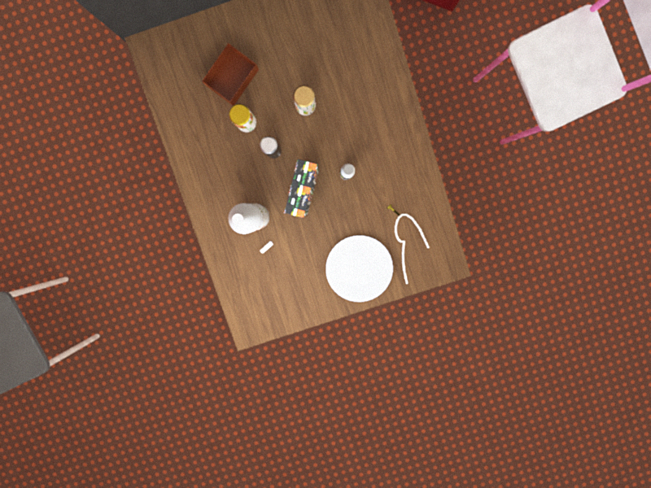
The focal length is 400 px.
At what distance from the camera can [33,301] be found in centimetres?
236.1

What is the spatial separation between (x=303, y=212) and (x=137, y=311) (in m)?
1.661

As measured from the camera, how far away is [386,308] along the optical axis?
93.42 inches

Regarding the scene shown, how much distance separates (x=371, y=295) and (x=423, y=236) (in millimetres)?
276

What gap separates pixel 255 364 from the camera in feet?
7.881

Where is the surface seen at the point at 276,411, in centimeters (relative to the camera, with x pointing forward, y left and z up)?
(243.0, 29.8, -101.8)

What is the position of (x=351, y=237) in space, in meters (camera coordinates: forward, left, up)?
(1.383, -0.091, 0.024)

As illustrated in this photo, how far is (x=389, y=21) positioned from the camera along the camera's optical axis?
1338 millimetres

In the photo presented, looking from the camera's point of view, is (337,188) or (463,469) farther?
(463,469)

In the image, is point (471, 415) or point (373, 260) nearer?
point (373, 260)

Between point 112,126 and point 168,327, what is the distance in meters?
1.196

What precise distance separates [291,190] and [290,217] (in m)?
0.236

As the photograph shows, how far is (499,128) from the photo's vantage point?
227.8 centimetres

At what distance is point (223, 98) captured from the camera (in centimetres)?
135.9

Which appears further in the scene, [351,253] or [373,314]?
[373,314]

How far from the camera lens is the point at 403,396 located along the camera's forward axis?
7.952ft

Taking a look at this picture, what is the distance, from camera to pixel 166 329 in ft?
7.809
